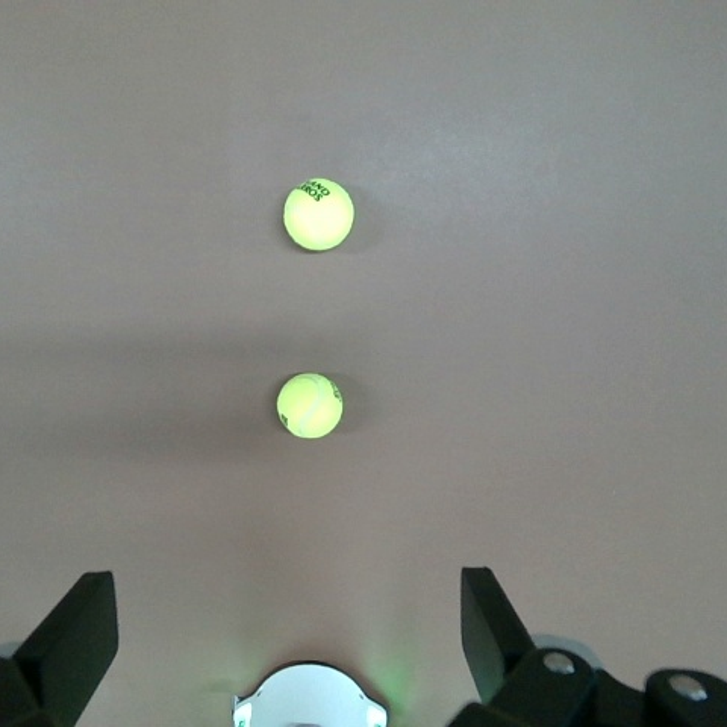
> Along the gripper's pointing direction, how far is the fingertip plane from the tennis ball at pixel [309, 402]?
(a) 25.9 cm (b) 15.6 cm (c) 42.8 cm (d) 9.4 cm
(c)
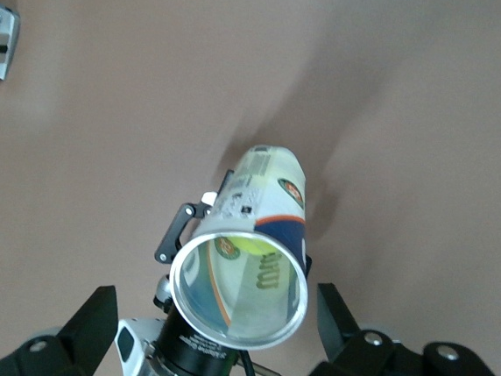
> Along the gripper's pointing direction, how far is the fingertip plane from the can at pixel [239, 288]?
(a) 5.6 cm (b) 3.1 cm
(a)
